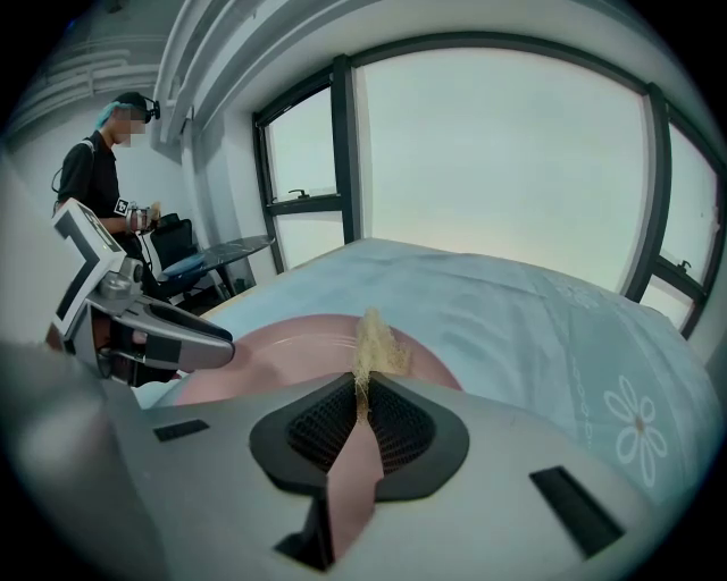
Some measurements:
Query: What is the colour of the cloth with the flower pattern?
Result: Light blue
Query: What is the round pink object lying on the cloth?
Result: It is a plate.
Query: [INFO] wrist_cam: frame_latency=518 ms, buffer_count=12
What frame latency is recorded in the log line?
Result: 518 ms
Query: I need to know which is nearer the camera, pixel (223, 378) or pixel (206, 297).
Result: pixel (223, 378)
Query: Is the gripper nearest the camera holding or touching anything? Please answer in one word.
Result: Yes
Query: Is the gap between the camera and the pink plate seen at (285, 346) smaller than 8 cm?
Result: no
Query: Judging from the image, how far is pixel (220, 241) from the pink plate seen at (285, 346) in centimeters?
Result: 214.2
